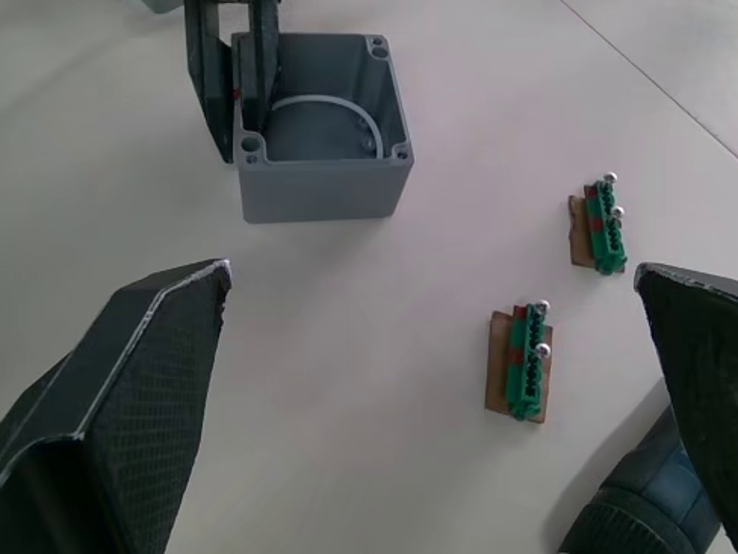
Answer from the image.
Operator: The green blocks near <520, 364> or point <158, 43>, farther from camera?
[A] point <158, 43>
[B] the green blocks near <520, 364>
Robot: A
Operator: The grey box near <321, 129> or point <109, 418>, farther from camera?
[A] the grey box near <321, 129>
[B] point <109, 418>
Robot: A
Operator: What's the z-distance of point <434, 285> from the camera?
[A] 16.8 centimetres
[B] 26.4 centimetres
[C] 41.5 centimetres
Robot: B
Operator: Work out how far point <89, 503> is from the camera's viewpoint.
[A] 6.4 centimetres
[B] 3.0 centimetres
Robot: A
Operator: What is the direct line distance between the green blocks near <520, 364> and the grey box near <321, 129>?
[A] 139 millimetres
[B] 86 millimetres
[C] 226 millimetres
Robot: A
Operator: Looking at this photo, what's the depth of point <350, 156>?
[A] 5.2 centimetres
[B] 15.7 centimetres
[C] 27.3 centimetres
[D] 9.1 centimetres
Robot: C
